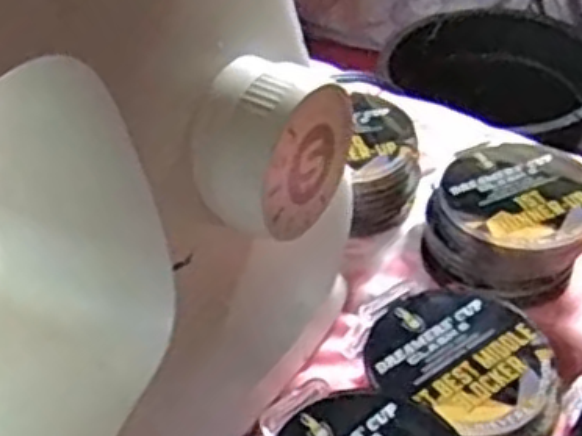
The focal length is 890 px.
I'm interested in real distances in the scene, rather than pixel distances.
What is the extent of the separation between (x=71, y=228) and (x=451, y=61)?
1.168 meters

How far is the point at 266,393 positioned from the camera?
1.329ft

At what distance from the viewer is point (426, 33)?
1431 mm

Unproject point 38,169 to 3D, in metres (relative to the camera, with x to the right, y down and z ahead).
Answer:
(-0.092, -0.018, 0.315)

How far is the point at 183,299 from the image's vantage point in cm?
33.2

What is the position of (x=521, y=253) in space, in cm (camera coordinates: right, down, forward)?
(10.5, 1.6, 43.0)

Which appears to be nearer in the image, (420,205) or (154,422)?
(154,422)

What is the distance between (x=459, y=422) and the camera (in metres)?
0.359

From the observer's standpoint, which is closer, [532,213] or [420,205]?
[532,213]

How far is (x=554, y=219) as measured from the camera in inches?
17.23

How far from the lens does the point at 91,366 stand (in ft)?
1.053

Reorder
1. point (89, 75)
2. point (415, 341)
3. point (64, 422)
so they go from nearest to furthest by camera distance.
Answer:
point (89, 75), point (64, 422), point (415, 341)

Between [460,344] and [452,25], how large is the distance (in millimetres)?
1058

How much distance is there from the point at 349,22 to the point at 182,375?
4.756 feet

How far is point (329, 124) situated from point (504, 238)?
13.2 cm

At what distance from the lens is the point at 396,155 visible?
478 mm

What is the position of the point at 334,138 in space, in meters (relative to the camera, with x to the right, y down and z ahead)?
(0.016, -0.030, 0.340)

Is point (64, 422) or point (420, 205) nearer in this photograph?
point (64, 422)

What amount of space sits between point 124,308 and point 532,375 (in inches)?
6.64

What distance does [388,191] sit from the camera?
18.71 inches

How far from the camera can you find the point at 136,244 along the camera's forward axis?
12.67 inches

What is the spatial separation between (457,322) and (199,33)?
17.6cm

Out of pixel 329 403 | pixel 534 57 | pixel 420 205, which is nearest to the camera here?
pixel 329 403
